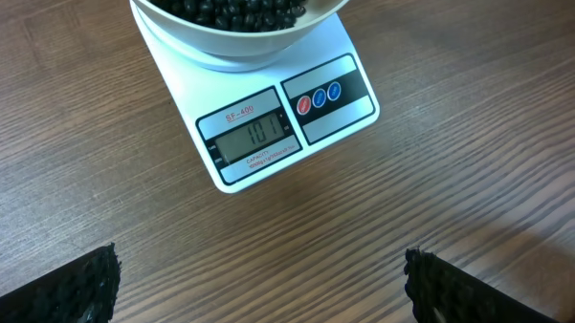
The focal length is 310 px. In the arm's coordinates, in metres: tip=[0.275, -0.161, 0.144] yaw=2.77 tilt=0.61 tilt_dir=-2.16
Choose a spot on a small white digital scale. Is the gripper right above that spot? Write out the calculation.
Small white digital scale: at (272, 106)
Spot straight below the gripper: (239, 224)
Error right in the image ~ 0.022 m
Error up in the image ~ 0.091 m
Image right, in the arm's axes = (cos(yaw), sin(yaw)) = (cos(2.77), sin(2.77)) = (-0.932, 0.363)
Image up, in the arm's axes = (-sin(yaw), cos(yaw)) = (-0.363, -0.932)
Move = error right * image right + error up * image up = 0.022 * (-0.932, 0.363) + 0.091 * (-0.363, -0.932) = (-0.054, -0.077) m
Goal = tip + move = (0.275, -0.161) + (-0.054, -0.077) = (0.221, -0.238) m
Length of the move = sqrt((-0.054)**2 + (-0.077)**2) = 0.094 m
Lined up (within 0.02 m)? 0.094 >= 0.02, so no
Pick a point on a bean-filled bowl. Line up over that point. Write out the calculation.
Bean-filled bowl: at (235, 20)
Spot straight below the gripper: (239, 224)
Error right in the image ~ -0.009 m
Error up in the image ~ 0.138 m
Image right, in the arm's axes = (cos(yaw), sin(yaw)) = (cos(2.77), sin(2.77)) = (-0.932, 0.363)
Image up, in the arm's axes = (-sin(yaw), cos(yaw)) = (-0.363, -0.932)
Move = error right * image right + error up * image up = -0.009 * (-0.932, 0.363) + 0.138 * (-0.363, -0.932) = (-0.042, -0.132) m
Goal = tip + move = (0.275, -0.161) + (-0.042, -0.132) = (0.233, -0.293) m
Length of the move = sqrt((-0.042)**2 + (-0.132)**2) = 0.139 m
Already lined up (within 0.02 m)? 0.139 >= 0.02, so no
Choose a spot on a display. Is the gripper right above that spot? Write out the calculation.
Display: at (261, 132)
Spot straight below the gripper: (239, 224)
Error right in the image ~ 0.015 m
Error up in the image ~ 0.071 m
Image right, in the arm's axes = (cos(yaw), sin(yaw)) = (cos(2.77), sin(2.77)) = (-0.932, 0.363)
Image up, in the arm's axes = (-sin(yaw), cos(yaw)) = (-0.363, -0.932)
Move = error right * image right + error up * image up = 0.015 * (-0.932, 0.363) + 0.071 * (-0.363, -0.932) = (-0.040, -0.061) m
Goal = tip + move = (0.275, -0.161) + (-0.040, -0.061) = (0.235, -0.222) m
Length of the move = sqrt((-0.040)**2 + (-0.061)**2) = 0.073 m
Lined up (within 0.02 m)? 0.073 >= 0.02, so no
